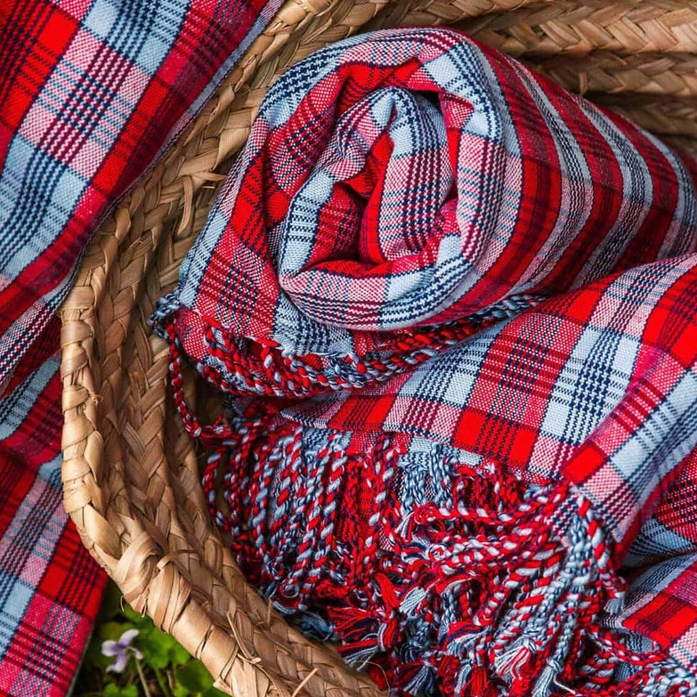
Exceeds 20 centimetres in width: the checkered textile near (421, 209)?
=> No
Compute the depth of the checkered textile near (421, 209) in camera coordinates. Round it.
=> 78 centimetres
